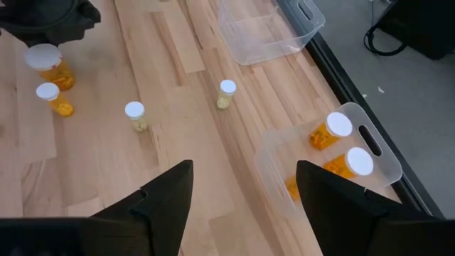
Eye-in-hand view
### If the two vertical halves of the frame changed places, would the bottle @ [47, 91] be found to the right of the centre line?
yes

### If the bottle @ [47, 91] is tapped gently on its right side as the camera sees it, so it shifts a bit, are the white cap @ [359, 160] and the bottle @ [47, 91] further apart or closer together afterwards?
further apart

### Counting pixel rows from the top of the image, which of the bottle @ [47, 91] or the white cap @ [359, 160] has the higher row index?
the white cap

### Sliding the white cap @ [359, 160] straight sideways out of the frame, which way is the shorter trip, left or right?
right

